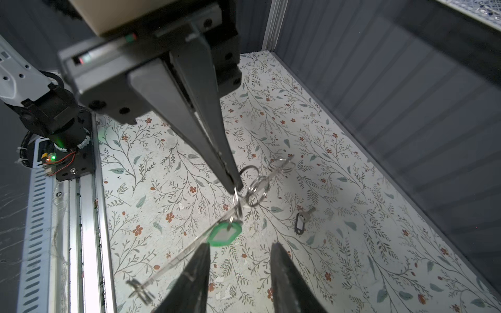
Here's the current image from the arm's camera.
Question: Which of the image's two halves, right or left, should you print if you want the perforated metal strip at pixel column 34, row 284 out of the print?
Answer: right

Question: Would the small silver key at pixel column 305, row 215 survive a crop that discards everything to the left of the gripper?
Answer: yes

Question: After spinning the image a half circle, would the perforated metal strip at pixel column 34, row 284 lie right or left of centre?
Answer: right

